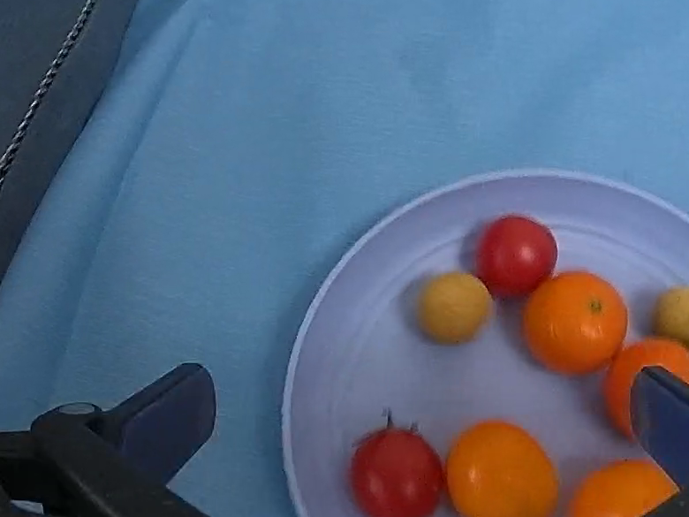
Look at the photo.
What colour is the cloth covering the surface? The cloth is light blue.
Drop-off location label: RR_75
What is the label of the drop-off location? RR_75
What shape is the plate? The plate is round.
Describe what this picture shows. A pale plate holding small red, orange and yellow fruits sits on a cloth, with dark gripper fingers at the edges of the view.
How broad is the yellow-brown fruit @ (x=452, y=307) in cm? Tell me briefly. roughly 2.8 cm
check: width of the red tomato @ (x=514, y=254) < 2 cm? No.
